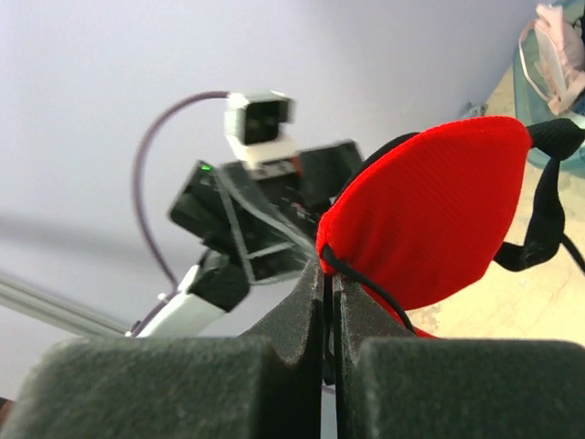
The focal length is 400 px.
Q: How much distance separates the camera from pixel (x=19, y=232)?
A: 0.722 m.
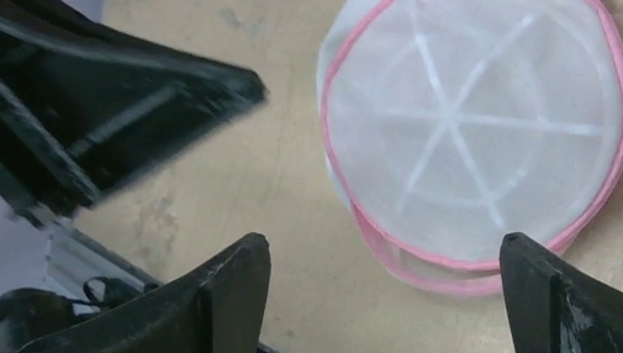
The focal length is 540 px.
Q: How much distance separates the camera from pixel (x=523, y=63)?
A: 0.242 m.
